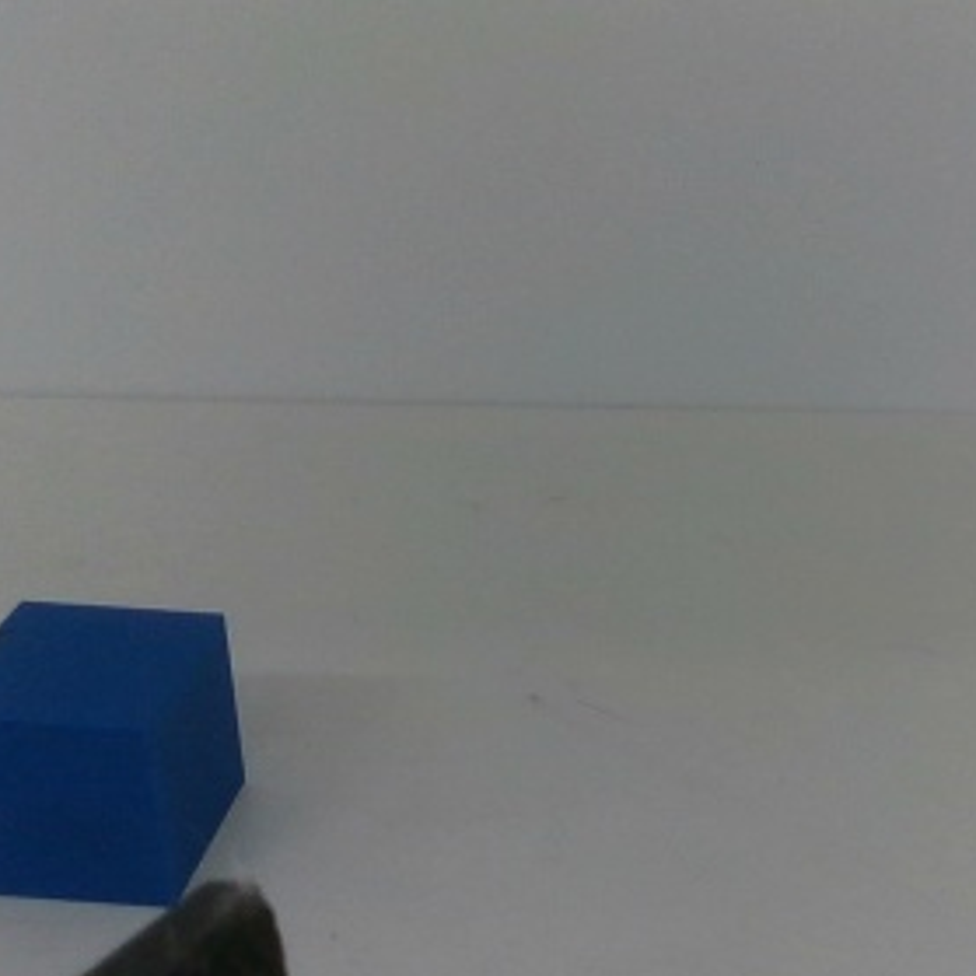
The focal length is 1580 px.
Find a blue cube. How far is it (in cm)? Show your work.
Pixel: (78, 722)
Edge pixels: (72, 895), (91, 606)
Apparent size = √((91 - 72)² + (895 - 606)²) = 290 px
Actual size ≈ 7.0 cm
Distance from the camera = focal length · actual size / apparent size = 1580 · 7.0 / 290 = 38.1 cm
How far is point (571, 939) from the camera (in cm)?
36.2
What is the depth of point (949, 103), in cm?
59.6
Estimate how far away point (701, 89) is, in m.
0.591
